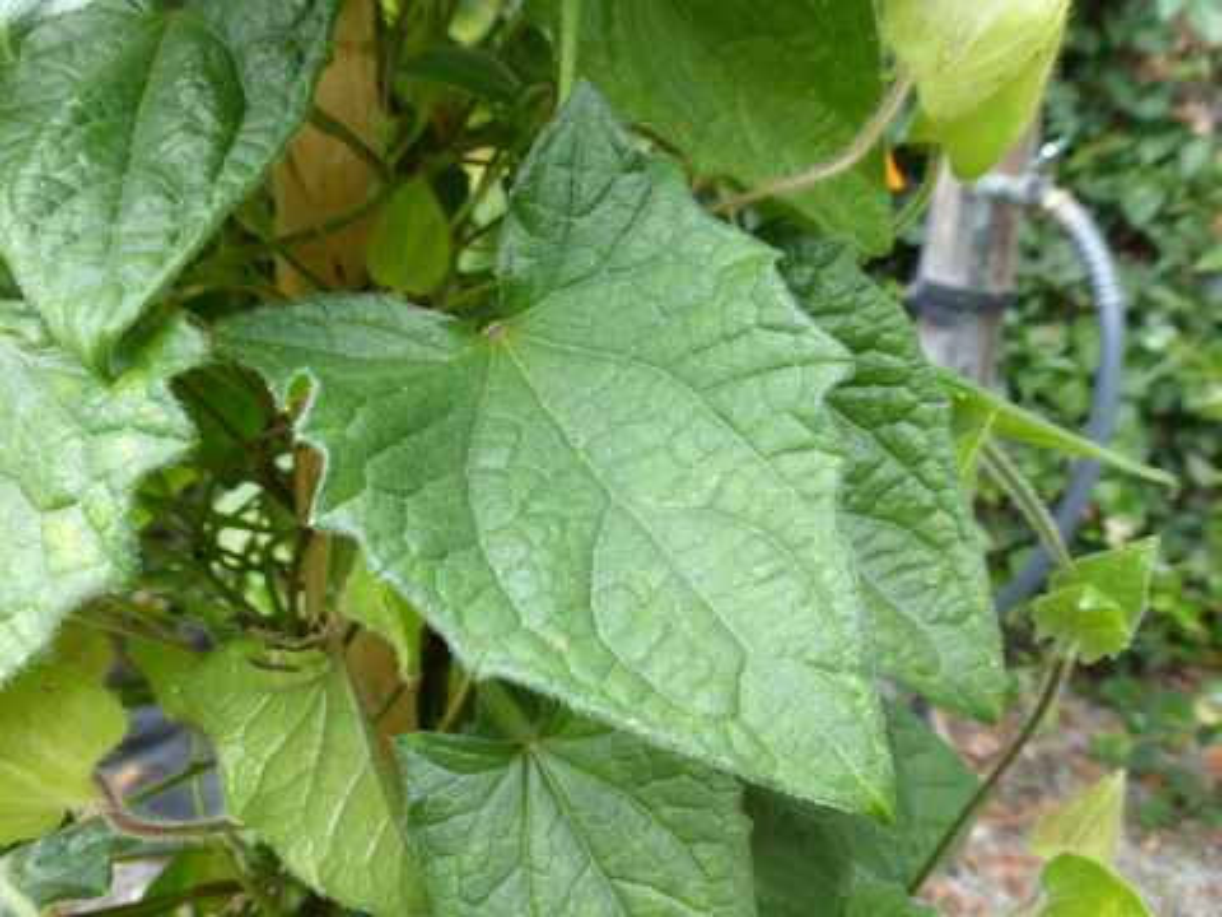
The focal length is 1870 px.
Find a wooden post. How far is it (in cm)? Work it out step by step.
Location: (968, 271)
Edges: (950, 368), (1034, 126)
Size in pixels = √((1034 − 950)² + (368 − 126)²) = 256 px
Actual size ≈ 14.1 cm
Depth = focal length × actual size / size in pixels = 1870 × 14.1 / 256 = 103.0 cm
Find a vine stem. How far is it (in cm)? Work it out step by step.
Location: (999, 767)
Edges: (912, 892), (1070, 655)
Size in pixels = √((1070 − 912)² + (892 − 655)²) = 285 px
Actual size ≈ 8.6 cm
Depth = focal length × actual size / size in pixels = 1870 × 8.6 / 285 = 56.4 cm
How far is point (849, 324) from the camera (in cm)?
50.8
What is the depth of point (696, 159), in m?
0.499
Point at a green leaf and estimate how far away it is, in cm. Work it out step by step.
Location: (609, 472)
Edges: (390, 299), (889, 808)
Size in pixels = √((889 − 390)² + (808 − 299)²) = 713 px
Actual size ≈ 16.7 cm
Depth = focal length × actual size / size in pixels = 1870 × 16.7 / 713 = 43.8 cm
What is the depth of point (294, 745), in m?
0.502
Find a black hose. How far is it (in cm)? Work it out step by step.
Location: (1103, 373)
Edges: (1027, 597), (1083, 210)
Size in pixels = √((1083 − 1027)² + (597 − 210)²) = 391 px
Actual size ≈ 22.1 cm
Depth = focal length × actual size / size in pixels = 1870 × 22.1 / 391 = 105.7 cm
